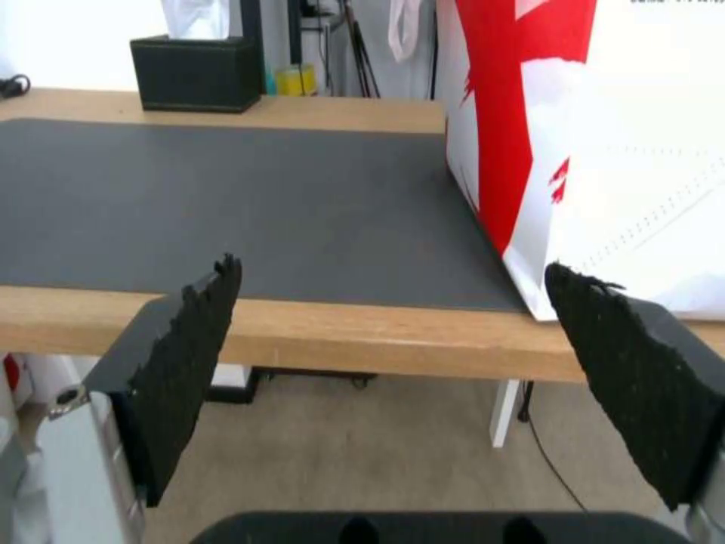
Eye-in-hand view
> Now determine: the spot at pixel (351, 190) or the spot at pixel (575, 231), which is farther from the camera?
Probably the spot at pixel (351, 190).
> Need depth of the spot at pixel (416, 198) from the camera. Report lengths in millimeters.
About 417 mm from the camera.
> Report the depth value at the spot at pixel (20, 384). Report lengths in millimeters.
The camera is 1221 mm from the spot at pixel (20, 384).
> Say the depth of the spot at pixel (475, 72). Report lengths in millimeters.
286 mm from the camera.
> So how far away from us is the spot at pixel (257, 26) in this picture in millimeters?
Depth: 922 mm.
> Guess how far the spot at pixel (422, 119) is from the lens. Report lengths in millimeters.
689 mm, roughly.
